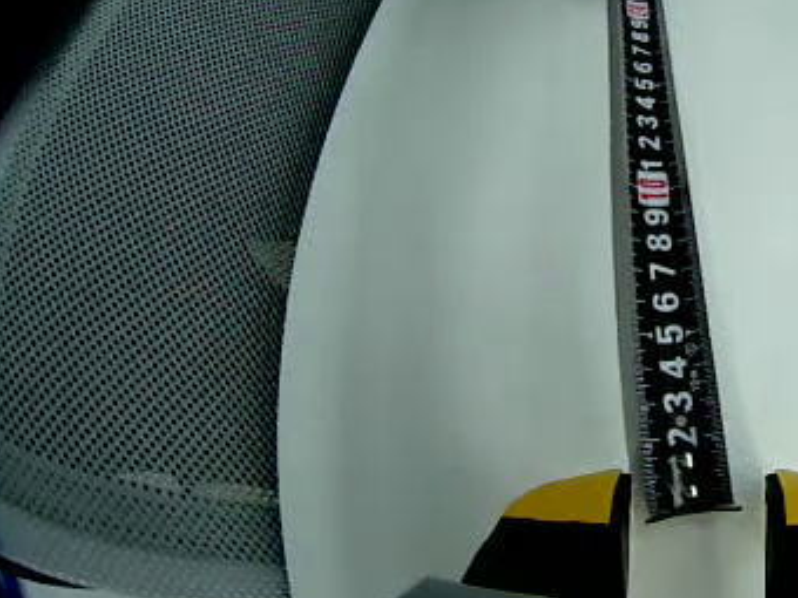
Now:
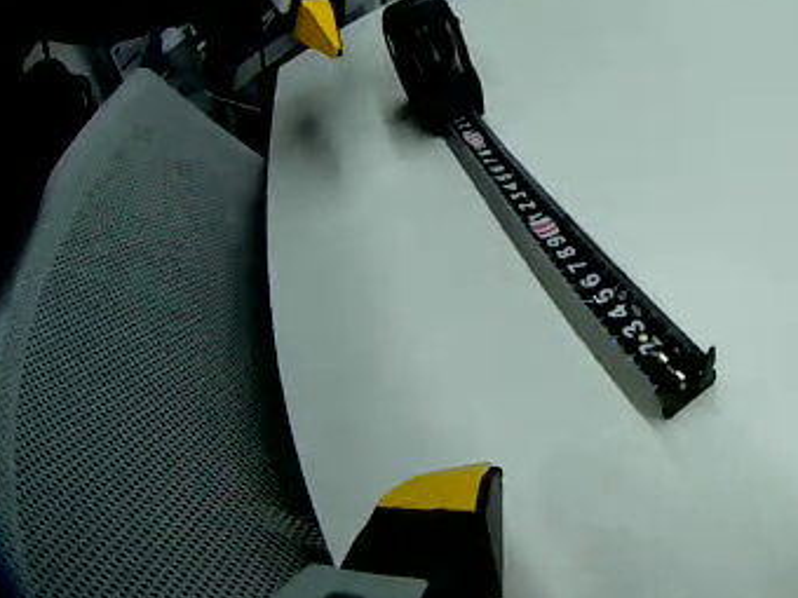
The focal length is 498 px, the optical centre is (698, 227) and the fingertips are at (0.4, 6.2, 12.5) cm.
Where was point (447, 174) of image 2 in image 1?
[590, 39]
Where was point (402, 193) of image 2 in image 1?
[535, 37]
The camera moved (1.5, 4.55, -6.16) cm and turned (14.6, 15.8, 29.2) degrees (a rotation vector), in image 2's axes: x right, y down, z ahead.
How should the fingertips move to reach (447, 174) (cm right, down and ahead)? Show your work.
In image 1: (590, 39)
Lens distortion: large, but it has little effect on this depth
Without the rotation = (590, 39) rotated by (-14.6, -15.8, -29.2) degrees = (392, 272)
Parallax in y = 272 - 174 = 98 px
Pixels from centre = 272 - 227 = 45 px
Depth = (focal length · move down - pixels from centre · move ahead) / parallax = (498 · 4.55 - 45 · (-6.16)) / 98 = (2265.9 - (-277.2)) / 98 = 2543.1 / 98 = 25.9 cm
Right of the camera ≈ -14.4 cm
Down from the camera ≈ -3.1 cm
From the fingertips = (right, down, depth) - fingertips = (-14.4, -3.1, 25.9) - (0.4, 6.2, 12.5) = (-14.8, -9.3, 13.4) cm
Between the fingers? no
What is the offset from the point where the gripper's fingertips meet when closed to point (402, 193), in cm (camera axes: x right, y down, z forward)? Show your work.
In image 1: (535, 37)
Lens distortion: large, but it has little effect on this depth
Without the rotation = (535, 37) rotated by (-14.6, -15.8, -29.2) degrees = (327, 299)
Parallax in y = 299 - 193 = 106 px
Pixels from centre = 299 - 227 = 72 px
Depth = (focal length · move down - pixels from centre · move ahead) / parallax = (498 · 4.55 - 72 · (-6.16)) / 106 = (2265.9 - (-443.52)) / 106 = 2709.42 / 106 = 25.6 cm
Right of the camera ≈ -17.4 cm
Down from the camera ≈ -2.0 cm
From the fingertips = (right, down, depth) - fingertips = (-17.4, -2.0, 25.6) - (0.4, 6.2, 12.5) = (-17.8, -8.2, 13.1) cm
Between the fingers? no
